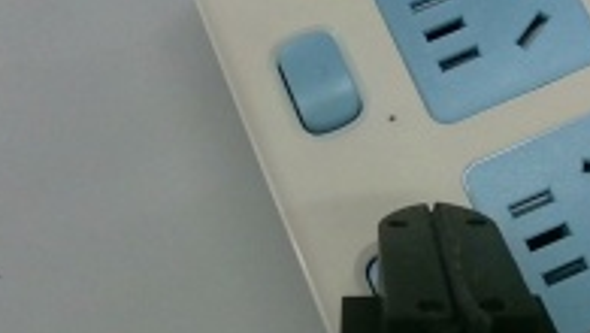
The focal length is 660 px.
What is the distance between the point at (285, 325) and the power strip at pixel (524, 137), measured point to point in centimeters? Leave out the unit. 6.4
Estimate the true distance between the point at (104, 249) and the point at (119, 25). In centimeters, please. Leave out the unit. 5.4
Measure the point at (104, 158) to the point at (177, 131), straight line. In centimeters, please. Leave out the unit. 1.8
